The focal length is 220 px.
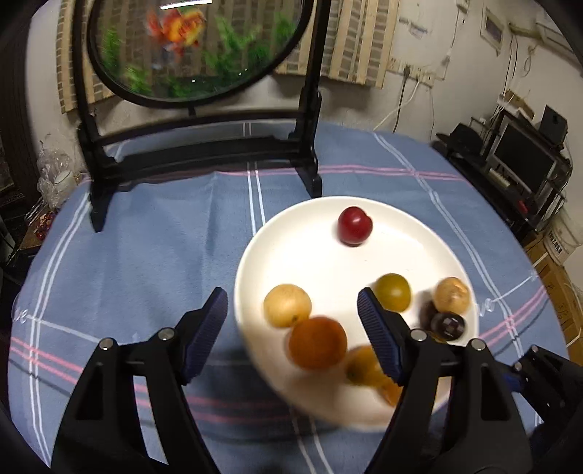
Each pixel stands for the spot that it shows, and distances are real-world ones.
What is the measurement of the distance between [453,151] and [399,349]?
4.270 feet

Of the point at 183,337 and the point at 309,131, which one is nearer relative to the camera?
the point at 183,337

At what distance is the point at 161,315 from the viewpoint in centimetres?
17.2

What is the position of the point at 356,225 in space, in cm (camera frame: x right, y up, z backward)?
(7.1, 0.6, -23.8)

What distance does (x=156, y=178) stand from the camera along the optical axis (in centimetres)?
31.4

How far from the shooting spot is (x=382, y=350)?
0.255ft

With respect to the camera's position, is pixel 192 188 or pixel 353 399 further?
pixel 192 188

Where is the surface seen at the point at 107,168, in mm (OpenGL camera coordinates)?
(-289, 98, -253)

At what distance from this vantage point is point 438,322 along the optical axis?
0.147 meters

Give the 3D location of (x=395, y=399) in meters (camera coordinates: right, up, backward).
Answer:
(0.079, -0.128, -0.121)

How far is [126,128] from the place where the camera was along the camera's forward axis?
9.18 inches

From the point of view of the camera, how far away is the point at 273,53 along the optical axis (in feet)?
0.738

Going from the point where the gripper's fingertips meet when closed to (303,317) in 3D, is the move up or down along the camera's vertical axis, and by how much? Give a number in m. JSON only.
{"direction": "down", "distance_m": 0.034}

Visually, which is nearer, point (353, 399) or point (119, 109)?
point (353, 399)

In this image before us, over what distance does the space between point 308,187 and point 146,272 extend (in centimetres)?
24.9

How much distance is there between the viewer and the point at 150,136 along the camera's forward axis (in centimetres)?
41.0

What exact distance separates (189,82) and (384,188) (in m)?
0.338

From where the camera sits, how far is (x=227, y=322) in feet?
0.604

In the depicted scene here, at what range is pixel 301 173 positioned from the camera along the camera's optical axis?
0.352 metres

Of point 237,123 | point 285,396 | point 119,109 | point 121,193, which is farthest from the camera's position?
point 119,109

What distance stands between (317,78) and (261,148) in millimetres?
137

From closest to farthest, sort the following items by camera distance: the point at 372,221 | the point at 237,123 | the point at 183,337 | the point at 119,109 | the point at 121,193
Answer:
the point at 183,337, the point at 372,221, the point at 121,193, the point at 237,123, the point at 119,109

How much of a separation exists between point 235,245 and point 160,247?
0.295ft

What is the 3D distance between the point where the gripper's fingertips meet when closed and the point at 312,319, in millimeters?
47

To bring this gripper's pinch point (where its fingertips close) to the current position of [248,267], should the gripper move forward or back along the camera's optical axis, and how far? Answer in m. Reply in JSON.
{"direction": "forward", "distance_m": 0.065}

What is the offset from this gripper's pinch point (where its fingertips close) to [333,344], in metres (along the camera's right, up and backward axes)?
(0.031, -0.047, -0.014)

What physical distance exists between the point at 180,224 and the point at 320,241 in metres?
0.170
